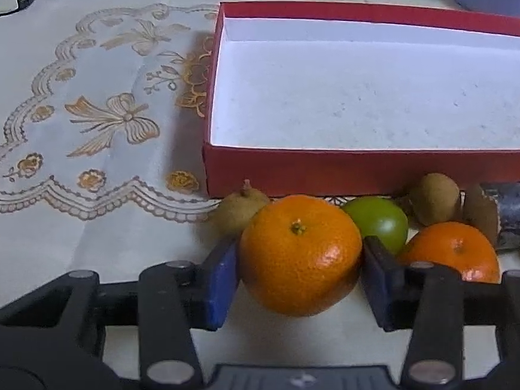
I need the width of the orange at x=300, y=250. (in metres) 0.037 m
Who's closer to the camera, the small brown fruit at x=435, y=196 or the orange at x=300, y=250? The orange
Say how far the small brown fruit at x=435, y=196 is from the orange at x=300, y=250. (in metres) 0.106 m
